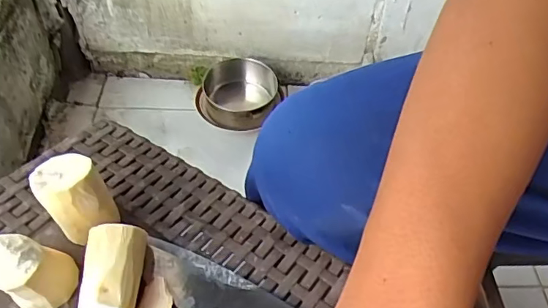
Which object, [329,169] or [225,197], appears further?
[225,197]

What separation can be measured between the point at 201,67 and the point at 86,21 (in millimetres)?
246

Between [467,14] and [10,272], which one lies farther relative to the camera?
[10,272]

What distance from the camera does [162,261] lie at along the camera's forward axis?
322mm

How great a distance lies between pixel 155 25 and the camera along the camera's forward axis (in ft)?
3.37

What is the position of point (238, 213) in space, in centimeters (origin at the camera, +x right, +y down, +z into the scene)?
(-2.6, 4.2, 35.8)

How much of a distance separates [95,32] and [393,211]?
96.9 centimetres

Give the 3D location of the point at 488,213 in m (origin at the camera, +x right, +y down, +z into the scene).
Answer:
(0.081, 0.023, 0.189)

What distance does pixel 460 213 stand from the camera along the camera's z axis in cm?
18.5

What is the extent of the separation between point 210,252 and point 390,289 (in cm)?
17.7

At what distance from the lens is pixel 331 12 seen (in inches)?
39.31

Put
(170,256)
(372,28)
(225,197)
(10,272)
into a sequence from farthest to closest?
(372,28) > (225,197) > (170,256) > (10,272)

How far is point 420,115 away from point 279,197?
116 mm

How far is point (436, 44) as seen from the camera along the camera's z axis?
0.23m

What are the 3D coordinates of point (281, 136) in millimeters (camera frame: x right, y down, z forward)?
(4, -10, 293)

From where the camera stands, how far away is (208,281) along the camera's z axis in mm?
321

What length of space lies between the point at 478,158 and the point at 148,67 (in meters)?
0.99

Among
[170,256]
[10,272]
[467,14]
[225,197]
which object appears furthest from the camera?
[225,197]

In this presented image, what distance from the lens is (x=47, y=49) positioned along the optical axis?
981 millimetres

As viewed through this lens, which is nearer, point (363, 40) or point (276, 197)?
point (276, 197)

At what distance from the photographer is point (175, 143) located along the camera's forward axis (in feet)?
3.21

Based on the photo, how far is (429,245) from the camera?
0.595ft

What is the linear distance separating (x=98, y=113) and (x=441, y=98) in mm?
917
